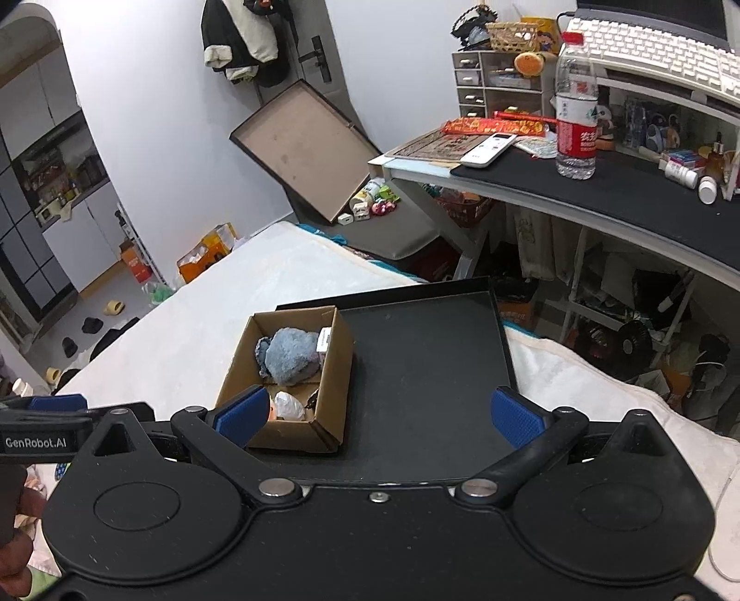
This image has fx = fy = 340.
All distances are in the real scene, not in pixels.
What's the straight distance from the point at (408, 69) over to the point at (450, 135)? 0.440 metres
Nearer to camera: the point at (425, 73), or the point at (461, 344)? The point at (461, 344)
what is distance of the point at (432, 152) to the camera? 0.539 metres
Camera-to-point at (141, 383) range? 0.580 metres
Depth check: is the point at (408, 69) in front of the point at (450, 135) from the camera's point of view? No
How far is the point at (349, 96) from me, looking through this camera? 1.053 metres
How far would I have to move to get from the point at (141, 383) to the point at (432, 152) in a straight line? 0.721 metres
